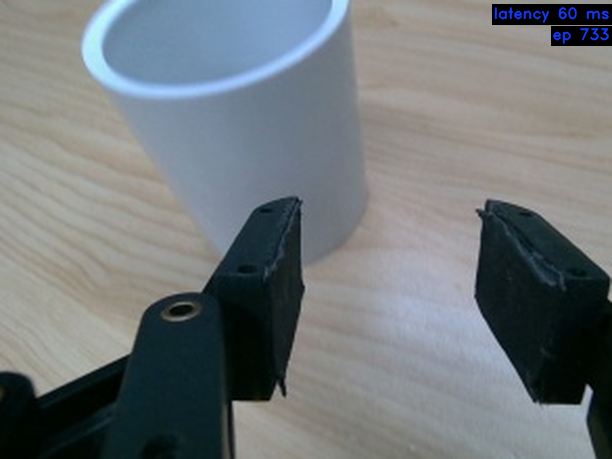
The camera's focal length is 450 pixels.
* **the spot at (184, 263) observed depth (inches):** 8.2
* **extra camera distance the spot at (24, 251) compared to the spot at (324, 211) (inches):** 2.2
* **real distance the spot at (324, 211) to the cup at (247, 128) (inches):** 2.1
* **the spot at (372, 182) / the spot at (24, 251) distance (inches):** 6.7
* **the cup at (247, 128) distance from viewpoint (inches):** 5.3
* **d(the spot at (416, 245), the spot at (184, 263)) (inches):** 4.0
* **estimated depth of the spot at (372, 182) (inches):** 8.5
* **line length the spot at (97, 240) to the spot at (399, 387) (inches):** 6.2
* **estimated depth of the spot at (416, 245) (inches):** 7.5
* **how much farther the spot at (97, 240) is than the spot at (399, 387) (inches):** 2.7
